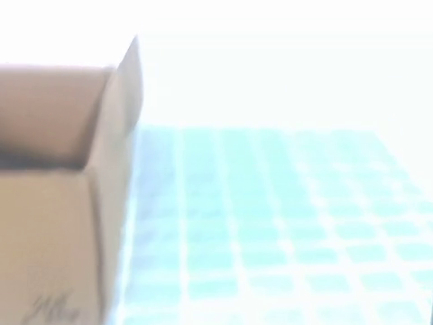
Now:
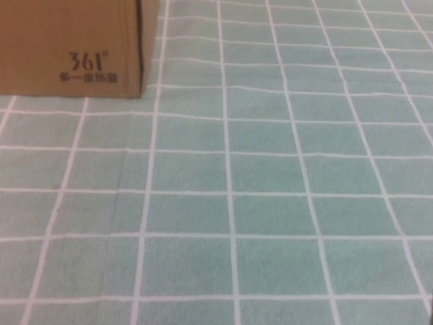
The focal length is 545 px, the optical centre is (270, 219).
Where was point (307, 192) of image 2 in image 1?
out of view
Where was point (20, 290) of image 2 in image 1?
out of view
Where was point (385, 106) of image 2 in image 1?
[342, 313]
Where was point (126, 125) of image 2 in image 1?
out of view
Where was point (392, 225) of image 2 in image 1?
out of view
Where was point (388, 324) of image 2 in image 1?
out of view
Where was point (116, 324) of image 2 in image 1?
out of view
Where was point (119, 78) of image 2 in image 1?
[81, 314]
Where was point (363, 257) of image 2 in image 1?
out of view
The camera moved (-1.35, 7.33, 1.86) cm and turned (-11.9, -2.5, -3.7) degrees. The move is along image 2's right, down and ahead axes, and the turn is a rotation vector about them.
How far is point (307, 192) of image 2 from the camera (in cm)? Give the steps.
In image 1: out of view, so can't triangulate
Depth ≈ 33.6 cm
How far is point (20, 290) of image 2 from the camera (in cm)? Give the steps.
In image 1: out of view, so can't triangulate
Depth ≈ 26.4 cm
